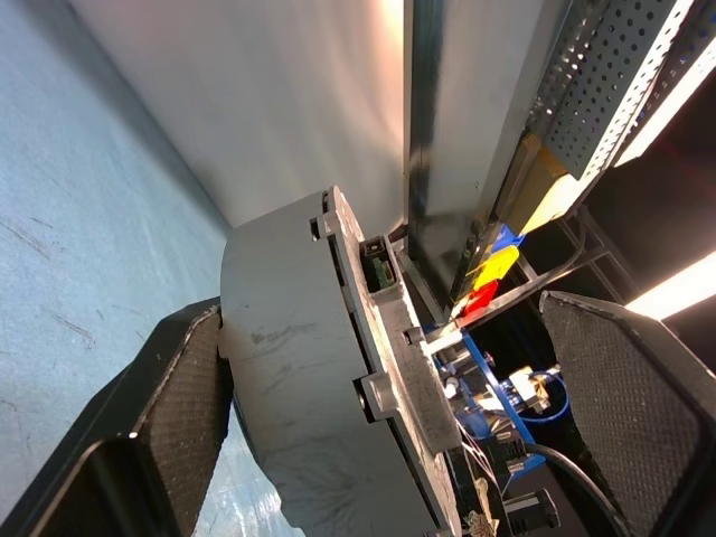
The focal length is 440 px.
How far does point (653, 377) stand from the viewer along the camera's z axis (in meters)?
0.066

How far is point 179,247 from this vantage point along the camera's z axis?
0.463m

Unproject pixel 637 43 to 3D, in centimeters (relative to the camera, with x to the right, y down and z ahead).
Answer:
(26.7, -22.1, 41.2)

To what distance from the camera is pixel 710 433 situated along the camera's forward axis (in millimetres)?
57

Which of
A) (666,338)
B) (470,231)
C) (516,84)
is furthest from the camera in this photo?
(470,231)

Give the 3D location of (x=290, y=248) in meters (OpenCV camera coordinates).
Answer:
(-0.015, -0.005, 0.094)

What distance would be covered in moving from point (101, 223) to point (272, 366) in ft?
0.927

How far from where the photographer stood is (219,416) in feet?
0.278

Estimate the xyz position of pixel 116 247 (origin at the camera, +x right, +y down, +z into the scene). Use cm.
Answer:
(-17.4, -1.8, 31.3)

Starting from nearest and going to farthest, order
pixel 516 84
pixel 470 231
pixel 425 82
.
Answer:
pixel 516 84 < pixel 425 82 < pixel 470 231

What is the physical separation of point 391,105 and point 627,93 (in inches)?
18.24

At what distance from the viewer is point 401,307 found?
98 mm

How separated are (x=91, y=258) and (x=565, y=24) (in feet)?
1.605

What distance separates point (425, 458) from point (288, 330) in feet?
0.122

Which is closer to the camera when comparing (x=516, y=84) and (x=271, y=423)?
(x=271, y=423)

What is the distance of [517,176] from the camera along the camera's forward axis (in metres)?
0.642

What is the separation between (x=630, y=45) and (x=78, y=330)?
0.518 meters

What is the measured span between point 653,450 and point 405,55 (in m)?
0.742

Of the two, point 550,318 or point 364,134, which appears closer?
point 550,318

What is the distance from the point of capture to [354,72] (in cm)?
73.6

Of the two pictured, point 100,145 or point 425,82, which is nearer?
point 100,145

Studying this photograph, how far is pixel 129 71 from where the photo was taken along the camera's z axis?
0.555 m

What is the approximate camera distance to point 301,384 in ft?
0.269
